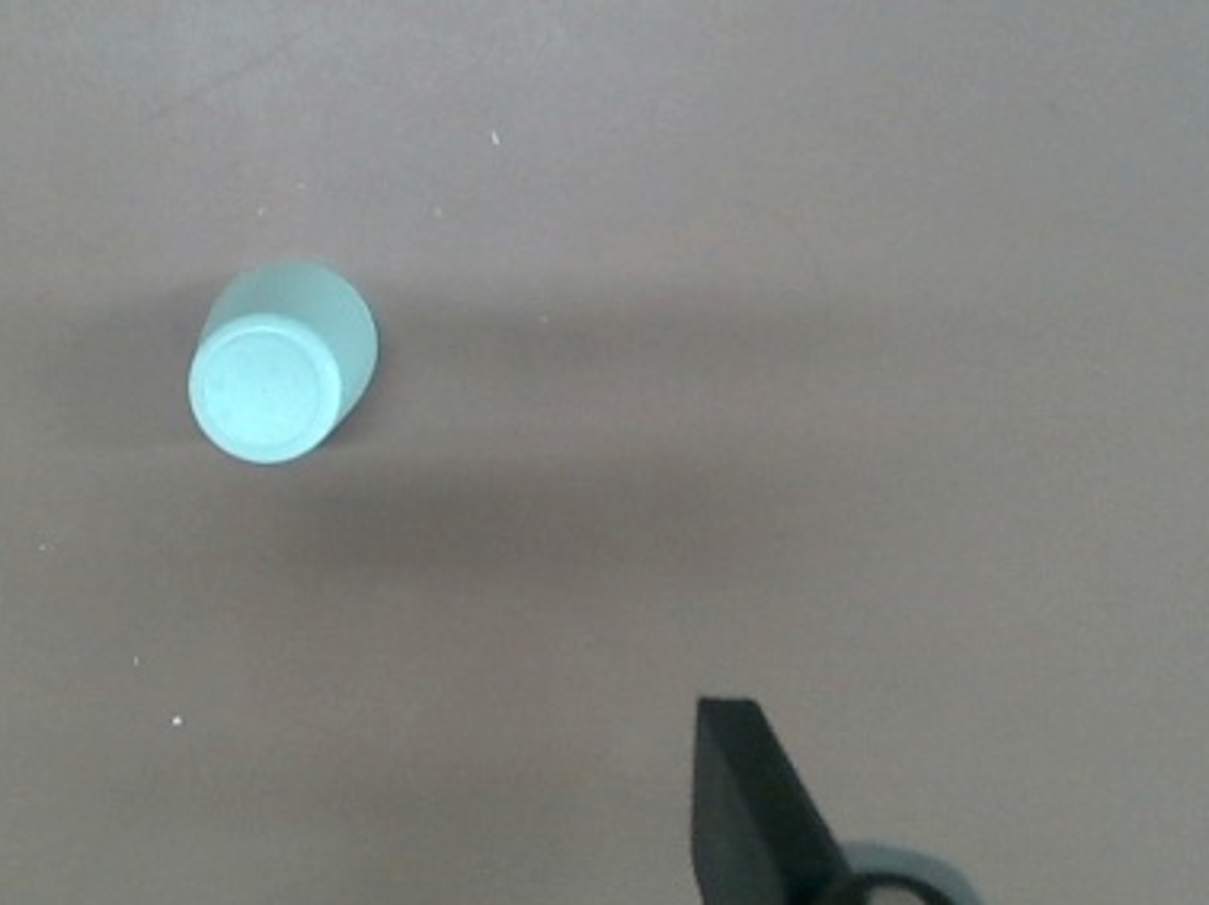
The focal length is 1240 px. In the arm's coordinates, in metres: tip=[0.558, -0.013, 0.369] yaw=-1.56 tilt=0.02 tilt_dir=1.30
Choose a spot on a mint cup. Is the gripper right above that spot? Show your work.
Mint cup: at (276, 366)
Where the gripper would land: (406, 319)
Offset right in the picture ≈ -0.046 m
Offset up in the picture ≈ -0.005 m
Picture right, in the arm's axes = (cos(yaw), sin(yaw)) = (cos(-1.56), sin(-1.56)) = (0.011, -1.000)
Picture up, in the arm's axes = (-sin(yaw), cos(yaw)) = (1.000, 0.011)
Move = offset right × picture right + offset up × picture up = -0.046 × (0.011, -1.000) + (-0.005) × (1.000, 0.011) = (-0.006, 0.046) m
New position = tip + move = (0.558, -0.013) + (-0.006, 0.046) = (0.552, 0.033) m
Distance to move = √((-0.006)² + 0.046²) = 0.046 m
Lined up (within 0.02 m)? 0.046 ≥ 0.02, so no
